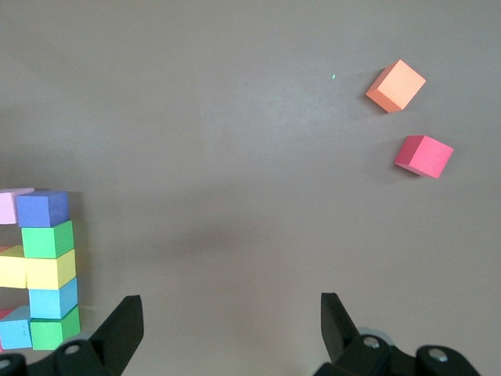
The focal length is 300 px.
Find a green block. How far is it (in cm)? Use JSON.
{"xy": [48, 242], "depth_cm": 55.5}
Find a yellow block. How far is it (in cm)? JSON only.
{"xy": [45, 273], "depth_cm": 56.4}
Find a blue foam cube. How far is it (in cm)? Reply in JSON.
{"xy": [41, 207], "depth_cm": 54.7}
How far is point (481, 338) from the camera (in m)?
0.66
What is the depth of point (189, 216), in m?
0.62
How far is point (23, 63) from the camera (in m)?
0.57
